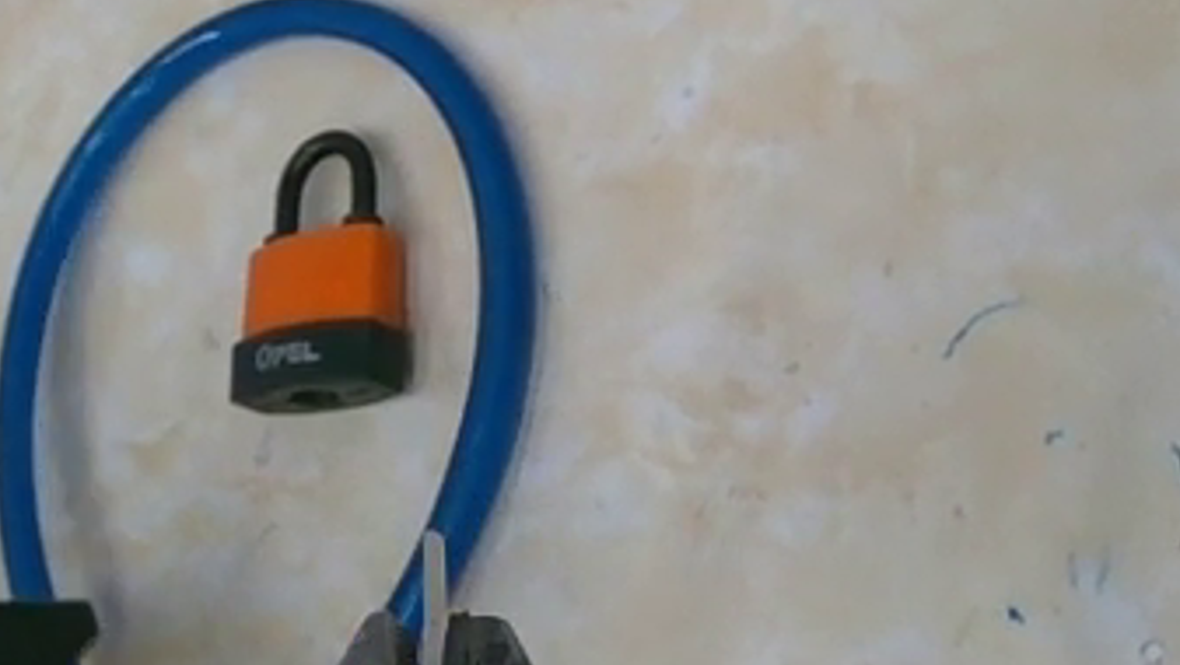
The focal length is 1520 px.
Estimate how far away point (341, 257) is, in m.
0.373
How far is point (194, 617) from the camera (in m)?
0.408
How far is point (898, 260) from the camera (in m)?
0.317
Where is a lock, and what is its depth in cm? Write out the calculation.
Pixel: (327, 337)
Endpoints: (250, 271), (404, 271)
Apparent size = 404 - 250 = 154 px
Physical size ~ 4.0 cm
Depth = focal length * physical size / apparent size = 1520 * 4.0 / 154 = 39.5 cm
